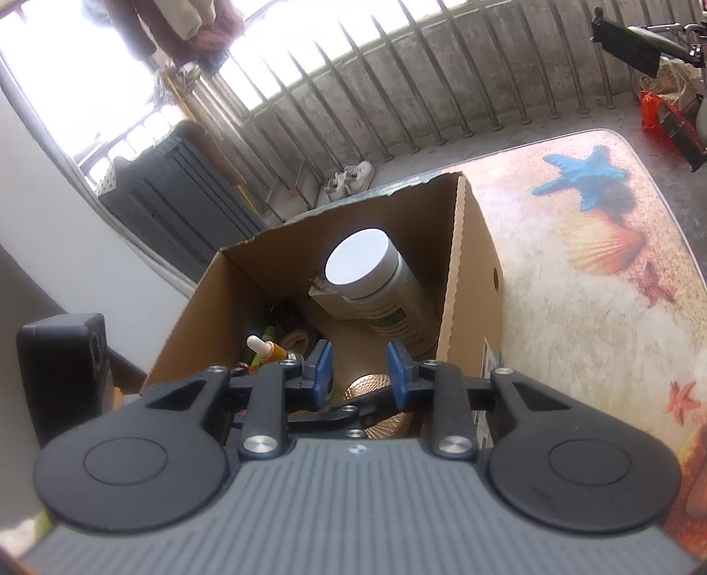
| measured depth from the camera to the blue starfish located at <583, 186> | 30 centimetres |
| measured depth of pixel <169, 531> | 3 centimetres |
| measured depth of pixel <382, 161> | 193 centimetres |
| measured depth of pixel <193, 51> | 96 centimetres |
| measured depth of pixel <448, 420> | 7 centimetres |
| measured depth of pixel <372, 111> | 171 centimetres |
